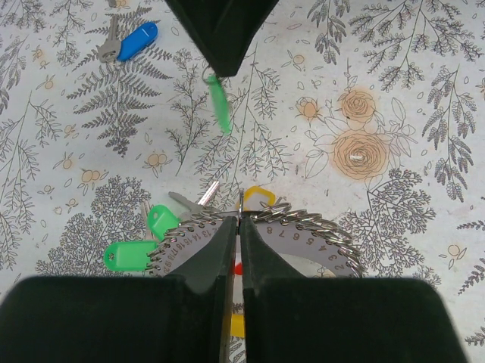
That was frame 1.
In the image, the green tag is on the left.
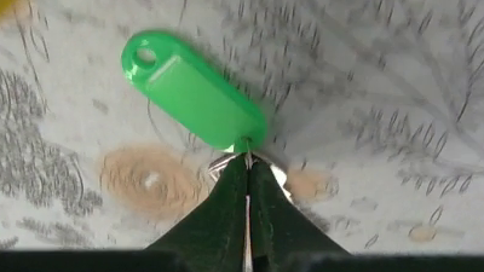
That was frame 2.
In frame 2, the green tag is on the left.
